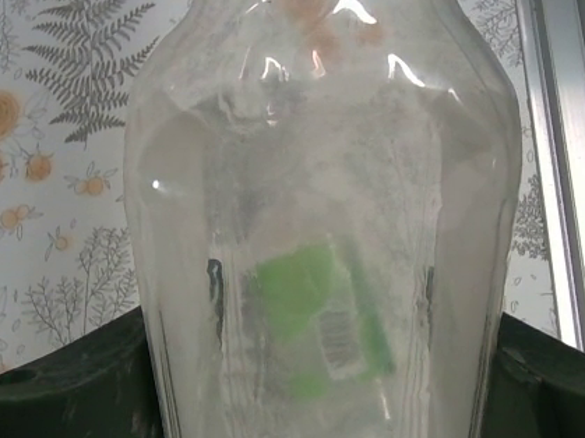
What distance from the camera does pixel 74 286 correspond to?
355 millimetres

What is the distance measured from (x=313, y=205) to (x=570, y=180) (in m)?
0.32

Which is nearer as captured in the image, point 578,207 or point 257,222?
point 257,222

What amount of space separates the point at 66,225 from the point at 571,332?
32.3cm

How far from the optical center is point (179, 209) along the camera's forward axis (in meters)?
0.08

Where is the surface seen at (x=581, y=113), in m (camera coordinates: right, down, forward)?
(0.188, -0.069, 0.344)

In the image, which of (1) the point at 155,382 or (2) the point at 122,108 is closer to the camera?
(1) the point at 155,382

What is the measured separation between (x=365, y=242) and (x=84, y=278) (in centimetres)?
31.9

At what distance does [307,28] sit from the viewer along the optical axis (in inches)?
2.73

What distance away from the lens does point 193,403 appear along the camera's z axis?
0.277 feet

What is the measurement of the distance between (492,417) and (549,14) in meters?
0.36

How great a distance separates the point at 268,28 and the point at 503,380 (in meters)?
0.06

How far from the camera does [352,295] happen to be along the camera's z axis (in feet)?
0.24

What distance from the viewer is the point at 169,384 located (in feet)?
0.31

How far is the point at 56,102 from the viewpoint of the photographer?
1.283ft

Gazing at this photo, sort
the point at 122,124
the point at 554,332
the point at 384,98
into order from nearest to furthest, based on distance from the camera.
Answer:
1. the point at 384,98
2. the point at 554,332
3. the point at 122,124

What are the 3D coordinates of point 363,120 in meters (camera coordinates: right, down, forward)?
(0.009, -0.012, 0.069)

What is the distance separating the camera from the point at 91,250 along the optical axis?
0.36 meters

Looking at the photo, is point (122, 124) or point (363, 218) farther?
point (122, 124)

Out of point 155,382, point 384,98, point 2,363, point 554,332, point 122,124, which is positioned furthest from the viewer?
point 122,124

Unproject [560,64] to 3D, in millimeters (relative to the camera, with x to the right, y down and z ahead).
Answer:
(180, -103, 354)

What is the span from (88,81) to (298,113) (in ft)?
1.20

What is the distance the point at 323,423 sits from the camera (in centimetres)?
8.1
